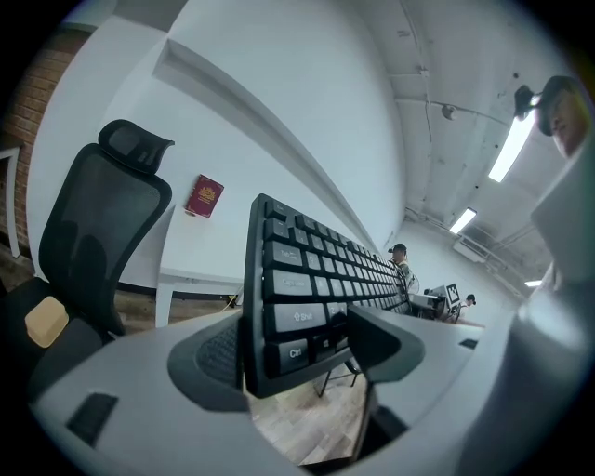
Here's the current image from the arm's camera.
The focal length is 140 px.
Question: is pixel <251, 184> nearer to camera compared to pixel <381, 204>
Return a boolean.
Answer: true

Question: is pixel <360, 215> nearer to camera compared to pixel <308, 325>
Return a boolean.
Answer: false

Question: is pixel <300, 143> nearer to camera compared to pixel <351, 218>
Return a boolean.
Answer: true

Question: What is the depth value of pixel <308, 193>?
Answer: 1.2 m

